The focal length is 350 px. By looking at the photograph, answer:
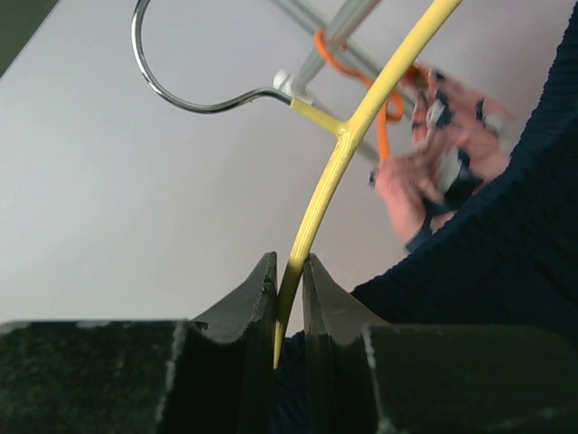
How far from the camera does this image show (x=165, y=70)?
0.597 meters

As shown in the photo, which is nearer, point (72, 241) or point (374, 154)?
point (374, 154)

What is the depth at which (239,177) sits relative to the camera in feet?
2.097

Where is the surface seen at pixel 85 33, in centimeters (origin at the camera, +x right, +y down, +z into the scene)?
(-33.8, -30.2, 56.8)

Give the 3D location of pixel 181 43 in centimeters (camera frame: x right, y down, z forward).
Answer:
(-19.0, -29.9, 59.8)

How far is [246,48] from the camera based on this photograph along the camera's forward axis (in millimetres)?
621

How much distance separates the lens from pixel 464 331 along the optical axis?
34 millimetres

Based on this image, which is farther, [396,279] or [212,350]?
[396,279]

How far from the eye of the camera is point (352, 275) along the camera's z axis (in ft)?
2.274

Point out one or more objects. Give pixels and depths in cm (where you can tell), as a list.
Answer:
- navy cloth [506, 245]: 15.9 cm
- yellow hanger wire [340, 154]

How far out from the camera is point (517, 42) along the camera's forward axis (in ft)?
1.505

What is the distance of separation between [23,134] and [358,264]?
2.040 ft

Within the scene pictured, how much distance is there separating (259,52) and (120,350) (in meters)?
0.669

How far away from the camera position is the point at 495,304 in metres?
0.161

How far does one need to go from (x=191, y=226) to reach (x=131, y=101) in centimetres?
23.4

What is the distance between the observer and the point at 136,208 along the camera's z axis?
609 millimetres

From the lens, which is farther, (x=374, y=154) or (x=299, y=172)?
(x=299, y=172)

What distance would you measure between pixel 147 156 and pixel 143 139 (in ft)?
0.098
